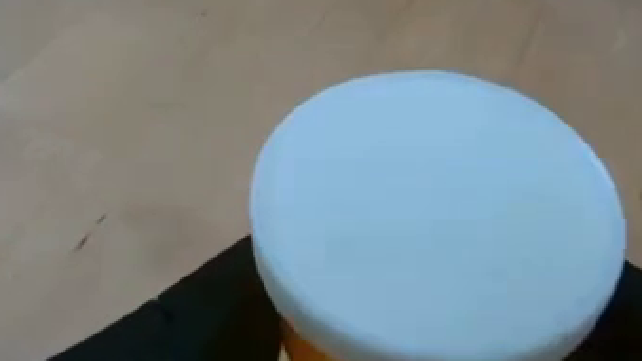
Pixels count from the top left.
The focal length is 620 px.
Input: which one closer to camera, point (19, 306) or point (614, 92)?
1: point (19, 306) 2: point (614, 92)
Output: 1
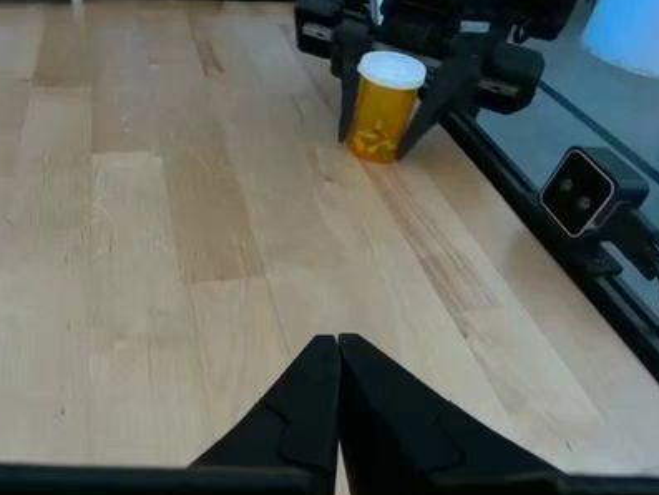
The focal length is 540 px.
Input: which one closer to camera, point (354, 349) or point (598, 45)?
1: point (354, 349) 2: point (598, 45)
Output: 1
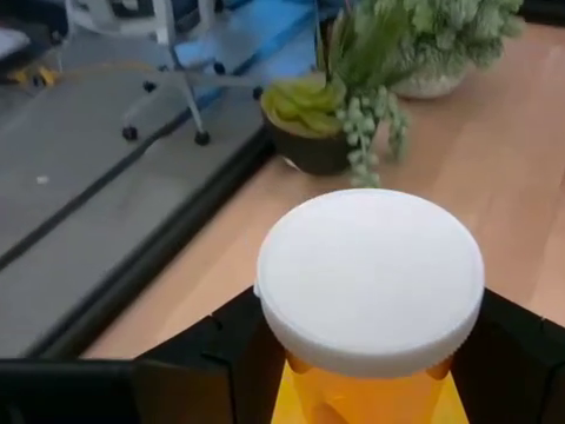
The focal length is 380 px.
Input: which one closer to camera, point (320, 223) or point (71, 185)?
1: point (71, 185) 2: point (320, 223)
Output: 2
